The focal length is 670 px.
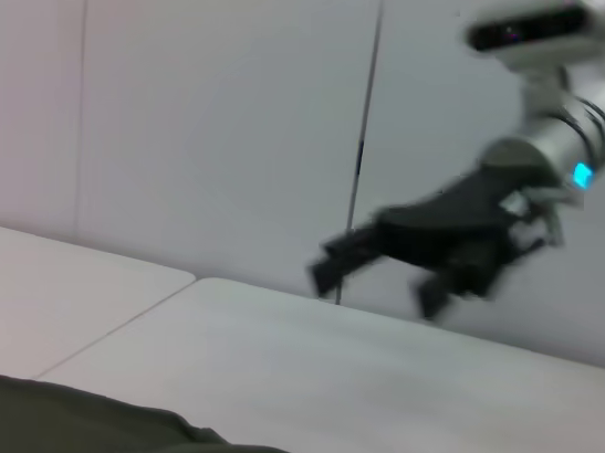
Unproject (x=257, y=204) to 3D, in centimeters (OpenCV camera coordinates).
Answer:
(-5.9, -2.8, 86.9)

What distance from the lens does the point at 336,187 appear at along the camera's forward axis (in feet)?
2.740

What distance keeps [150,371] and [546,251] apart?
0.465m

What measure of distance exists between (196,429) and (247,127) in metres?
0.429

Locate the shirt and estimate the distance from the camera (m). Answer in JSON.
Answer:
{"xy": [64, 432], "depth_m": 0.509}

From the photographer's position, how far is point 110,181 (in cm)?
91.8

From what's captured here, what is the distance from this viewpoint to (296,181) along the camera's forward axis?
84.8 centimetres

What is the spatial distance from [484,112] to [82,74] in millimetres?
518

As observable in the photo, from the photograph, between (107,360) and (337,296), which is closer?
(107,360)

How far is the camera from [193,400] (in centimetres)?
58.1

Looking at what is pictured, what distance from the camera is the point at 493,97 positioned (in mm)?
766

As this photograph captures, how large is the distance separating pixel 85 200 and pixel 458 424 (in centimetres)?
58.8

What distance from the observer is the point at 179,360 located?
0.650 meters

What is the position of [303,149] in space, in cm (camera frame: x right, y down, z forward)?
(0.1, -9.6, 83.7)

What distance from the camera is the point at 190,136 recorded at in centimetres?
87.3

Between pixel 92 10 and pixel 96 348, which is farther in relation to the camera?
pixel 92 10

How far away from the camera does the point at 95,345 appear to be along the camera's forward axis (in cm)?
65.9
